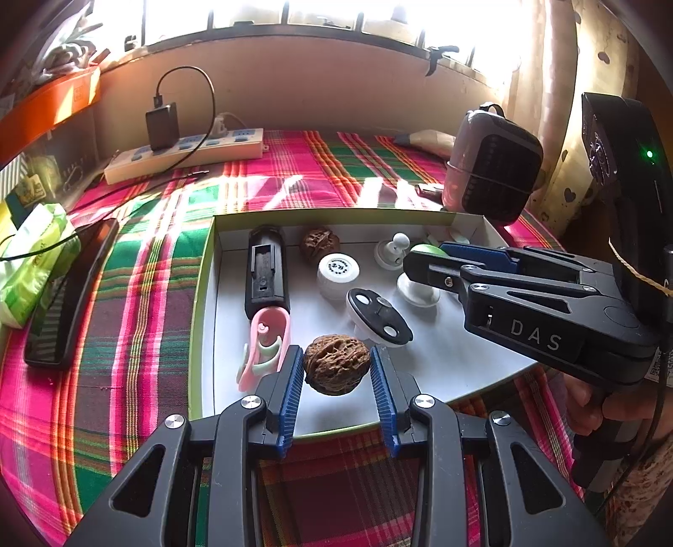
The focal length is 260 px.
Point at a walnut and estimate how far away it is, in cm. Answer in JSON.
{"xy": [335, 359], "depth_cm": 10.6}
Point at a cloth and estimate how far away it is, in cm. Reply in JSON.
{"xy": [340, 485], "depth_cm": 10.2}
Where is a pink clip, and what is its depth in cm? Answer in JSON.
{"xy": [265, 352], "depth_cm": 12.7}
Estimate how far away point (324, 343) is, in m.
0.113
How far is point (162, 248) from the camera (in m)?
0.184
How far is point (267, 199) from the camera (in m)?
0.244
